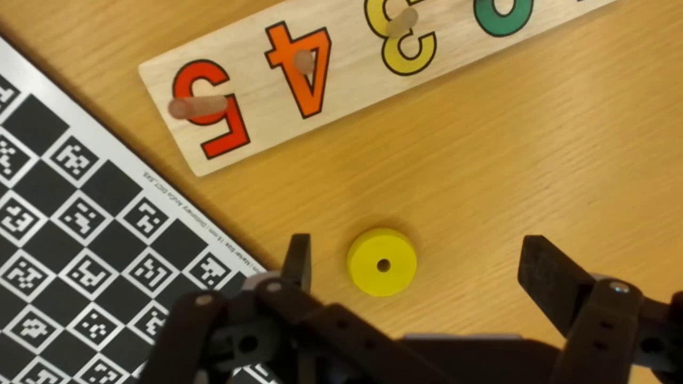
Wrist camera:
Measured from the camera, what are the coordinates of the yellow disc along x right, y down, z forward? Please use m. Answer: [0.021, 0.034, 0.206]
